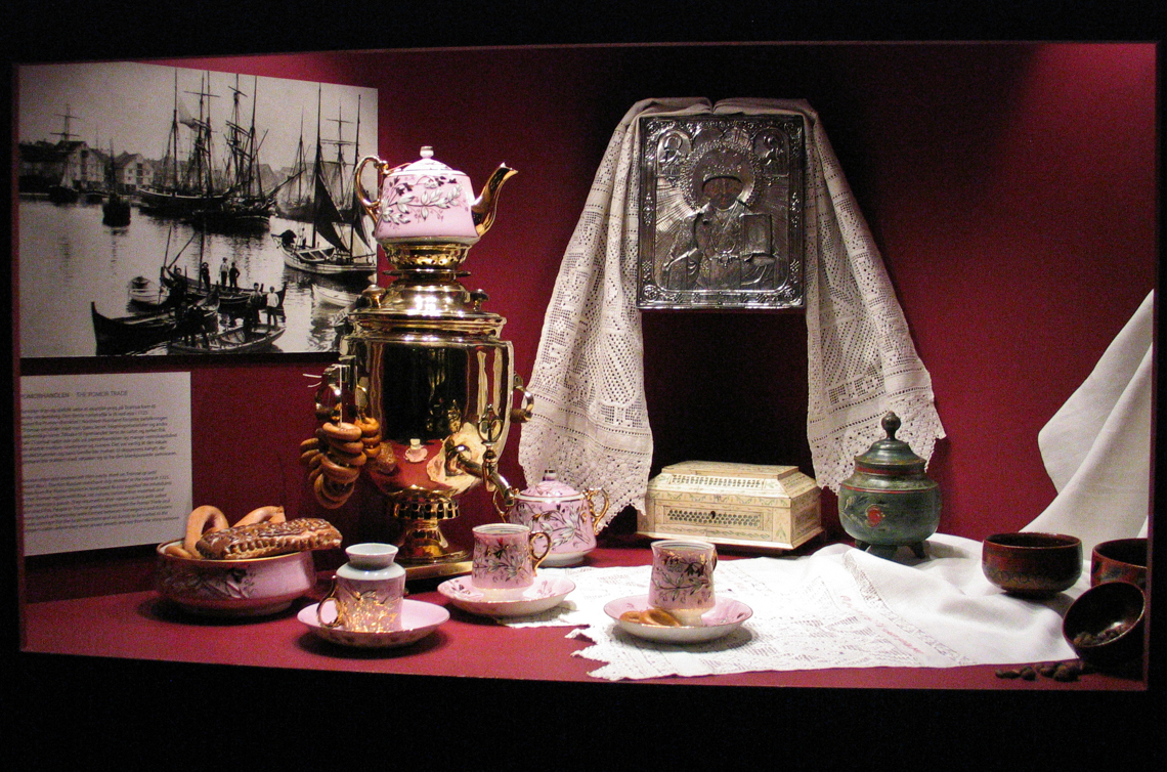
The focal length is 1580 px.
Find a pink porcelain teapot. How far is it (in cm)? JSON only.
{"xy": [428, 202], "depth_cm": 192.6}
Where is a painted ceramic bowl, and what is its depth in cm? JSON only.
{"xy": [234, 583], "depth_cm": 177.0}
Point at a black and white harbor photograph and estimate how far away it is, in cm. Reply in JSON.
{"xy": [188, 209], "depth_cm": 189.1}
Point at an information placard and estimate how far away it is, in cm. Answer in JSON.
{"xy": [104, 459], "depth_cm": 180.0}
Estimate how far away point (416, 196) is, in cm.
192.4
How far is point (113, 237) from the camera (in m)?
1.849
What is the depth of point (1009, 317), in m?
2.047
